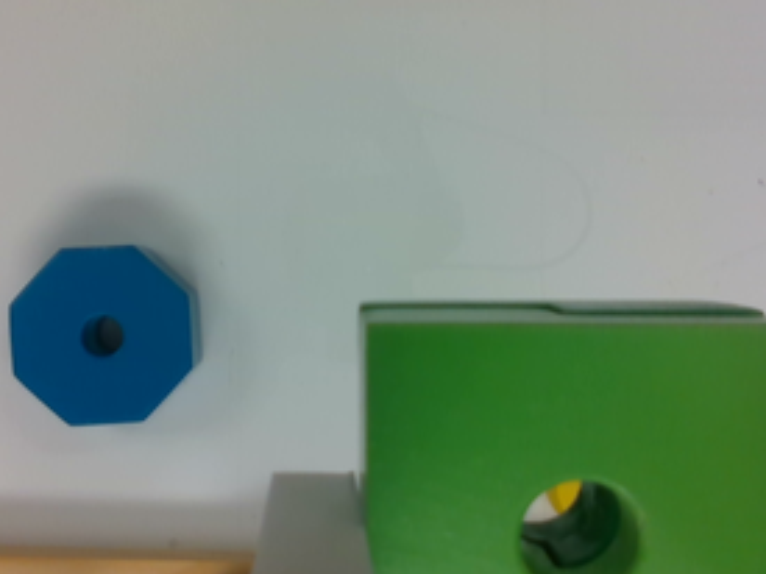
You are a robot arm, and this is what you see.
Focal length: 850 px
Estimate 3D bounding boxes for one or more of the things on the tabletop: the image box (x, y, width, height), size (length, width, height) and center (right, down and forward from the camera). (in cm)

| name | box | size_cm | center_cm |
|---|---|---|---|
| blue octagonal block | [11, 245, 190, 181] | [7.0, 6.8, 2.8] | [-11.1, 1.8, 34.6] |

